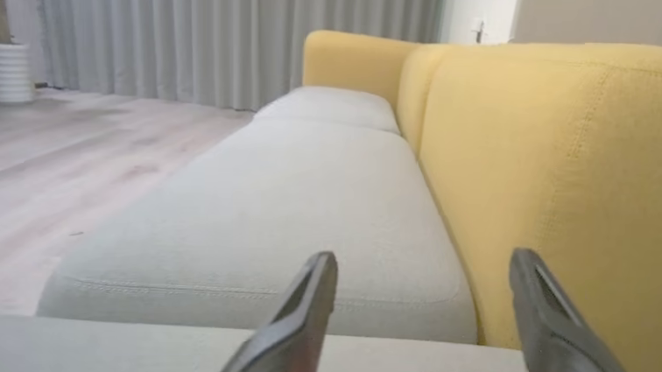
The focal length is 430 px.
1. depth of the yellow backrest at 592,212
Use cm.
about 44.2 centimeters
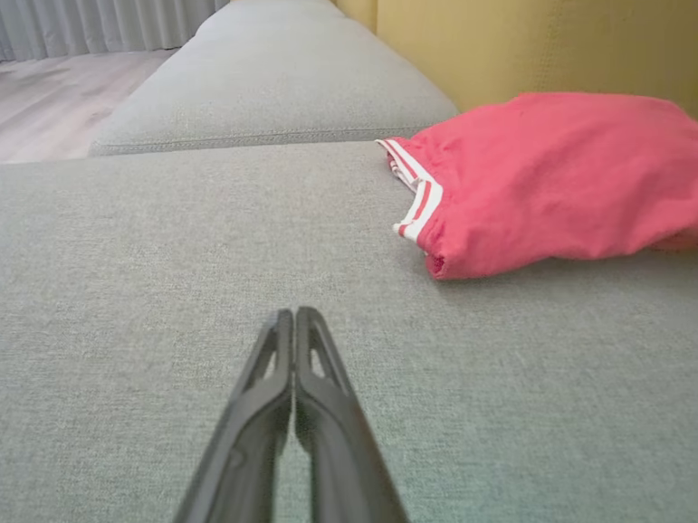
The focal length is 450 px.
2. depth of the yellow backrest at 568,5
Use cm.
about 53.8 centimeters
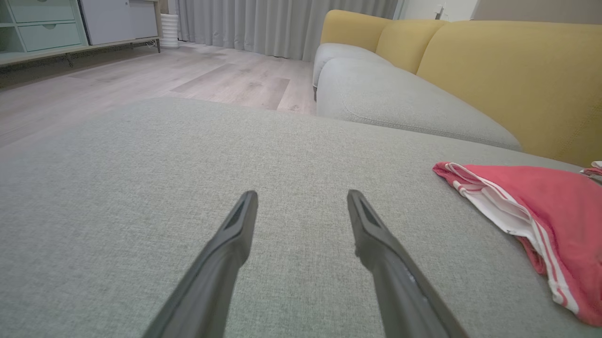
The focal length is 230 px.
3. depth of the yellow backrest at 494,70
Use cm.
about 84.8 centimeters
